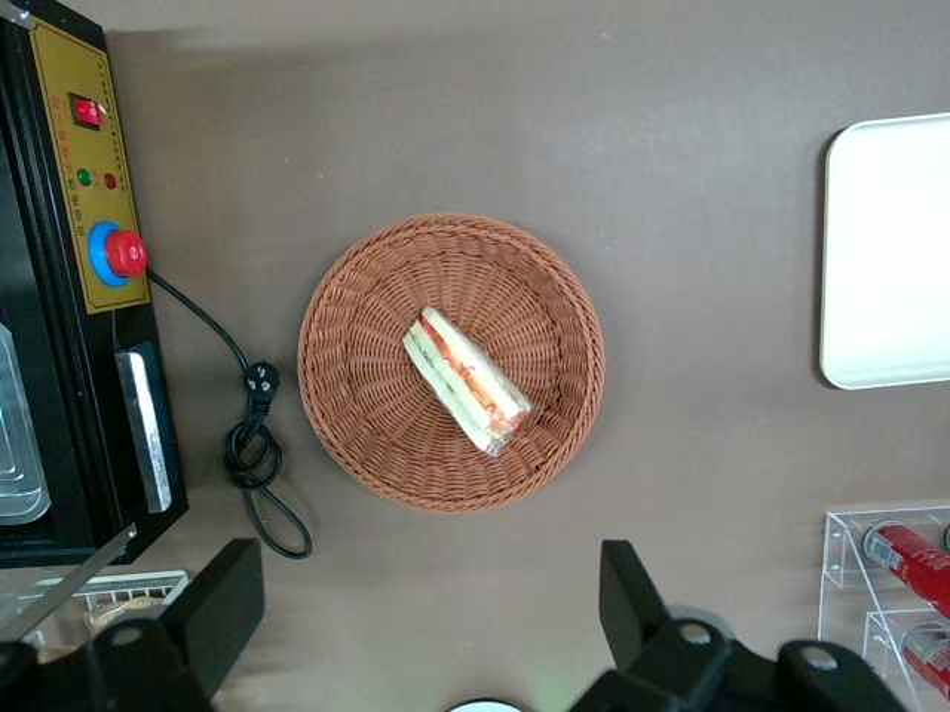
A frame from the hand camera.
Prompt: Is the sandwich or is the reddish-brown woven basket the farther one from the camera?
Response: The reddish-brown woven basket

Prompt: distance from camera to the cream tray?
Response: 577 millimeters

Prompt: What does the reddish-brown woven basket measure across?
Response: 291 millimeters

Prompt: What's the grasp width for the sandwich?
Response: 57 millimeters

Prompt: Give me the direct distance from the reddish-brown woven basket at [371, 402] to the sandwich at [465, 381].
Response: 137 millimeters

